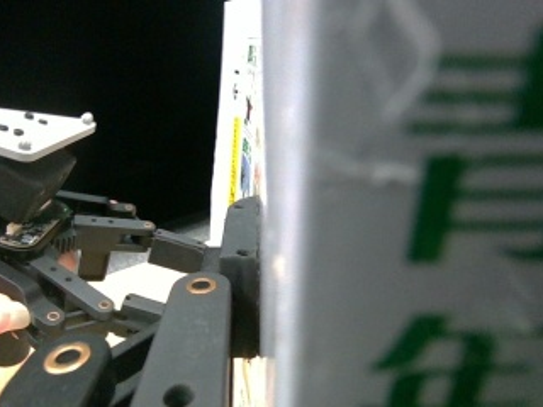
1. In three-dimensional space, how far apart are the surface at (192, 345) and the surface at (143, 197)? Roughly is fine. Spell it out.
one hundred thirty-seven centimetres
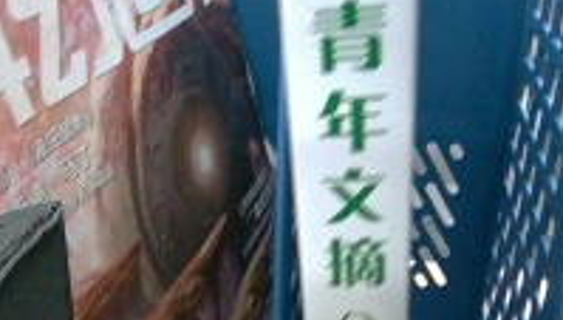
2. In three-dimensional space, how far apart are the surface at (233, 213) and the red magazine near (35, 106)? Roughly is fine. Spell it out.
twelve centimetres
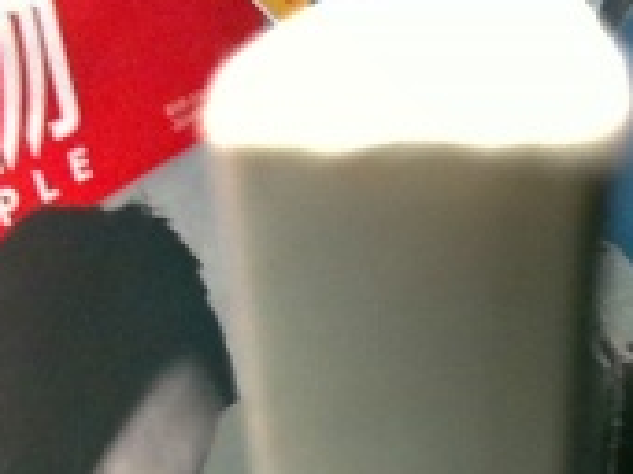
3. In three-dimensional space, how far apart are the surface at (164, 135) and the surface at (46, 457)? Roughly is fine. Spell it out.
seven centimetres
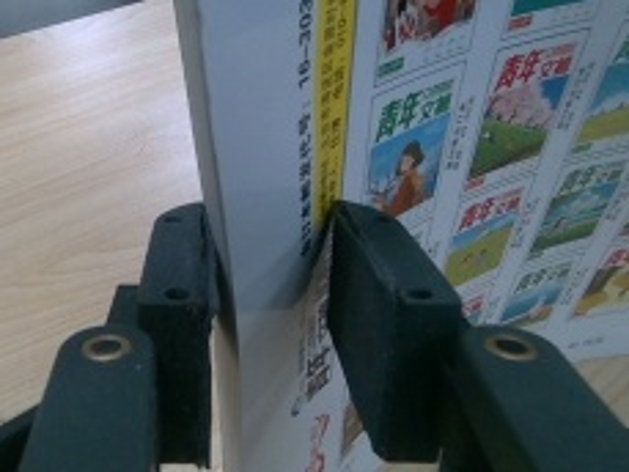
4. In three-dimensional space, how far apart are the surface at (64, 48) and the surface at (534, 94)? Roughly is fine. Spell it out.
thirty-six centimetres
